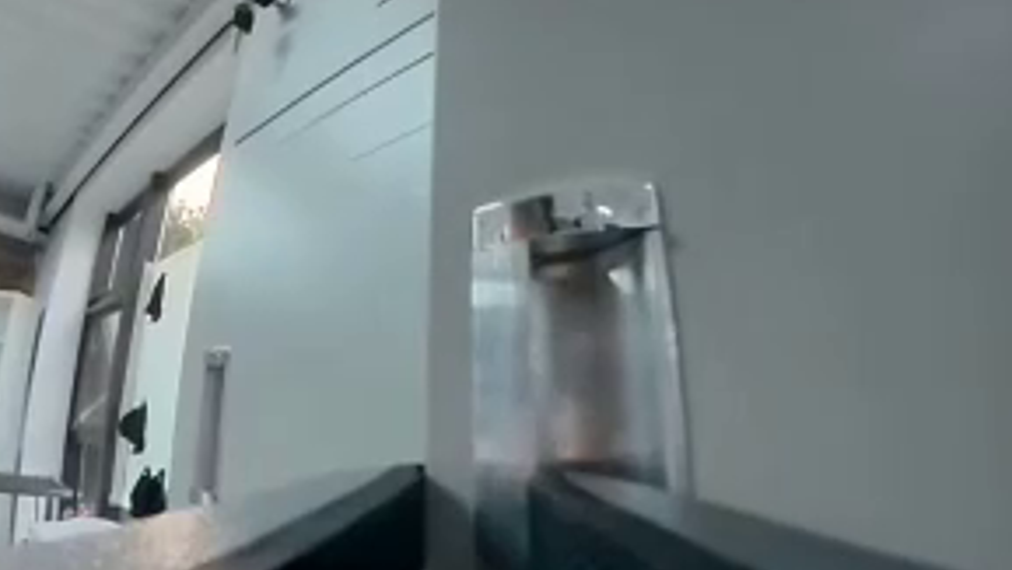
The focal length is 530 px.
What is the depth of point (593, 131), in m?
0.120
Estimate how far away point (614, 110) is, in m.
0.120
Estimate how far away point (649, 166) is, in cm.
11.5
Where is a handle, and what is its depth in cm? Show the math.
Position in the image: (565, 323)
Edge pixels: (473, 442), (684, 438)
Size in pixels = √((684 - 473)² + (442 - 438)²) = 211 px
Real size ≈ 4.4 cm
Distance from the camera = focal length · real size / size in pixels = 530 · 4.4 / 211 = 11.1 cm
